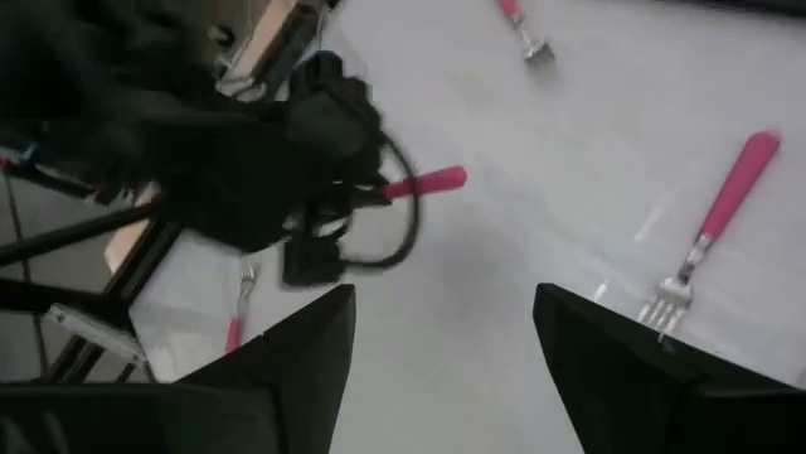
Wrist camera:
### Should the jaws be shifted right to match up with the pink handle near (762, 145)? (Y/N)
Y

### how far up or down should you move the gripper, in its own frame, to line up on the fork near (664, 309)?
10.9 cm down

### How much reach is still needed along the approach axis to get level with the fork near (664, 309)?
about 17.1 cm

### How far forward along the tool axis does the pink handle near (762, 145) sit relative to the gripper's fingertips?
about 21.2 cm

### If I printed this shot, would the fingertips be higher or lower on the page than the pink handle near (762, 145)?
lower

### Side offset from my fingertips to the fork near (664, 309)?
18.7 cm to the right

